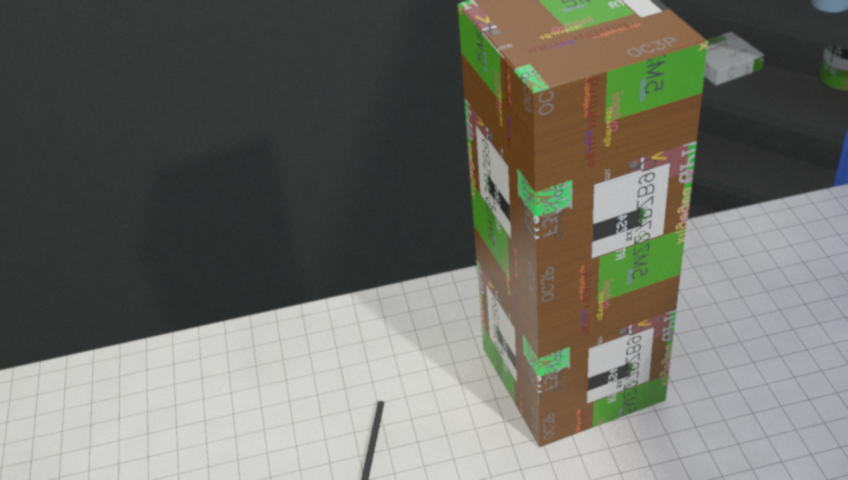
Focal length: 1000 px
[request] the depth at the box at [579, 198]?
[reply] ~38.0 cm
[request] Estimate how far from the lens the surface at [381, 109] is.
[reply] ~88.1 cm
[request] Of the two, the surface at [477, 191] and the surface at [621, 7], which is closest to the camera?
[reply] The surface at [621, 7]
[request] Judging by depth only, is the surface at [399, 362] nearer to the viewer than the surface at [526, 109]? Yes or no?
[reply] No
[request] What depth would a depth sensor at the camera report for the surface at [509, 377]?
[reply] ~49.0 cm
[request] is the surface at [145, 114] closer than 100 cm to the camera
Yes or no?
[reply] Yes
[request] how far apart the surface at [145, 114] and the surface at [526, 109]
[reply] ~55.4 cm
